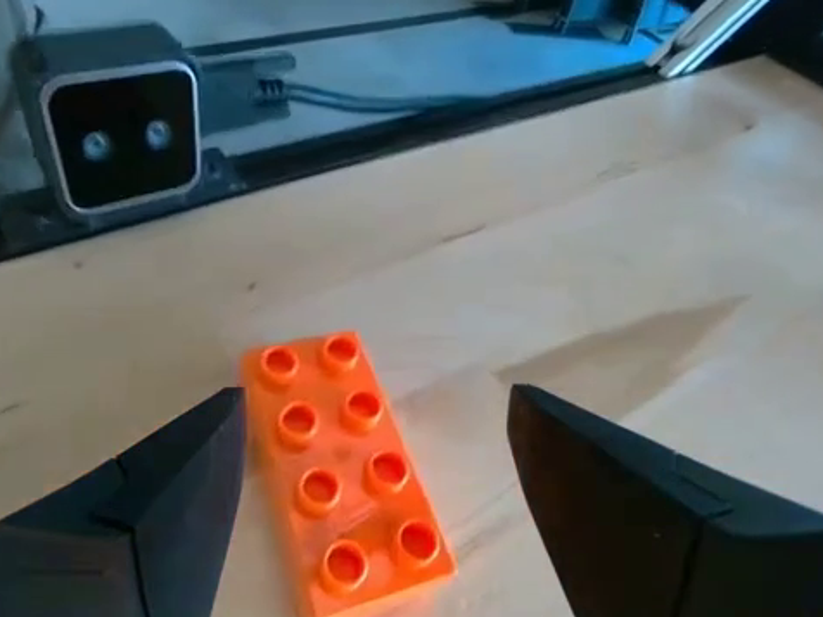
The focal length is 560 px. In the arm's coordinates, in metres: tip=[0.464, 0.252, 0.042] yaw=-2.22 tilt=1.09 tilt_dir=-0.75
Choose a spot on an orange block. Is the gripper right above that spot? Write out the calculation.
Orange block: at (367, 553)
Going straight down, the gripper lands at: (357, 463)
Offset right in the picture ≈ 0.002 m
Offset up in the picture ≈ -0.020 m
Picture right, in the arm's axes = (cos(yaw), sin(yaw)) = (cos(-2.22), sin(-2.22)) = (-0.605, -0.797)
Picture up, in the arm's axes = (-sin(yaw), cos(yaw)) = (0.797, -0.605)
Move = offset right * picture right + offset up * picture up = 0.002 * (-0.605, -0.797) + (-0.020) * (0.797, -0.605) = (-0.017, 0.011) m
Target = tip + move = (0.464, 0.252) + (-0.017, 0.011) = (0.447, 0.263) m
Distance to move = sqrt((-0.017)^2 + 0.011^2) = 0.02025 m
Lined up (within 0.02 m)? 0.02025 >= 0.02, so no
